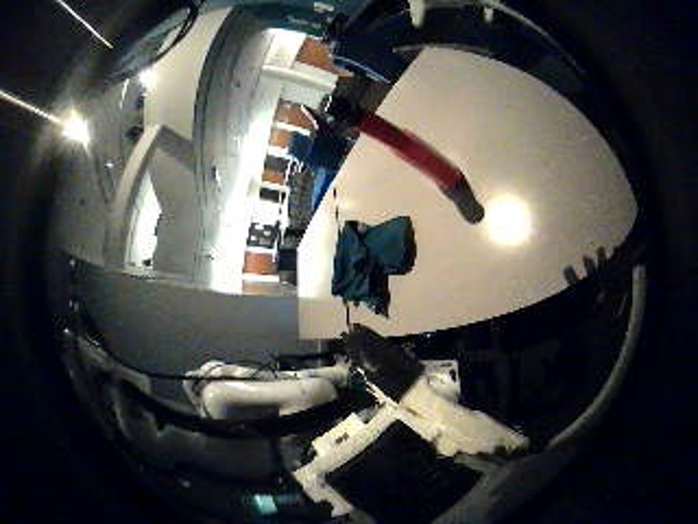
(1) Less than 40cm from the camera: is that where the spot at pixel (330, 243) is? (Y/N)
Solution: N
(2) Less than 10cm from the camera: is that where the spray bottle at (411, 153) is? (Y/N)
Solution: N
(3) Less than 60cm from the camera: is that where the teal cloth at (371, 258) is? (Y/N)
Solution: Y
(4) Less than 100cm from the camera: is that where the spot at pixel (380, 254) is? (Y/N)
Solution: Y
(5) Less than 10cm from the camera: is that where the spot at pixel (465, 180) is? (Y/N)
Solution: N
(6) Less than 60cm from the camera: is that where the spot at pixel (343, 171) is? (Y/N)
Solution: N
